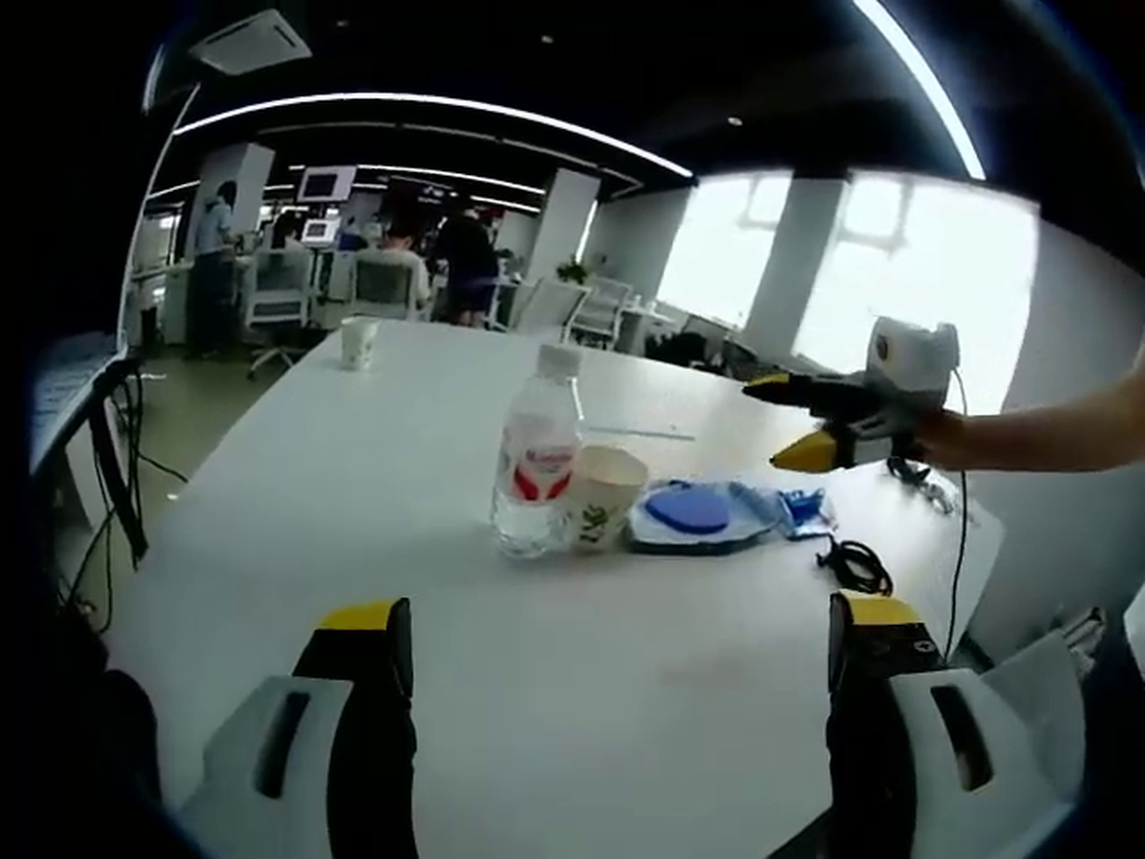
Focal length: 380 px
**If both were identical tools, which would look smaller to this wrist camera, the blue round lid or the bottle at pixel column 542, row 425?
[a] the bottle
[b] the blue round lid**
[b] the blue round lid

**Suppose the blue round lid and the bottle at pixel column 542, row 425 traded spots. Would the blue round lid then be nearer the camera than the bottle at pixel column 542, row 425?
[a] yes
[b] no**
[a] yes

